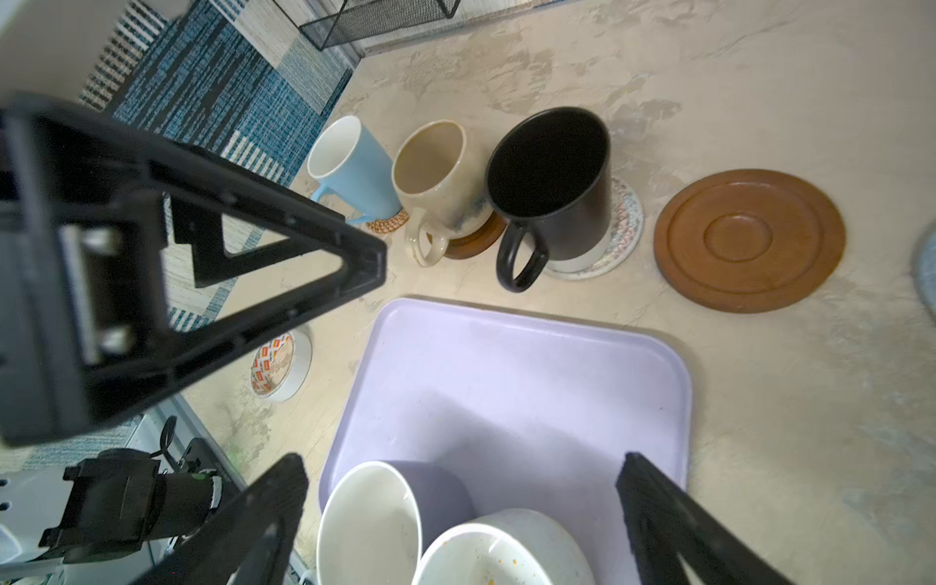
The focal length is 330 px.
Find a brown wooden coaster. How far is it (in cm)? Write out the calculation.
Pixel: (749, 236)
Endpoints: (750, 169), (750, 312)
Apparent size = 312 - 169 = 143 px
Physical size ~ 11.0 cm
Distance from the camera = focal length * physical size / apparent size = 330 * 11.0 / 143 = 25.4 cm
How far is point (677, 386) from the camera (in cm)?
23.9
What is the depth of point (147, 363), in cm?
7.9
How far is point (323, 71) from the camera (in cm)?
73.3
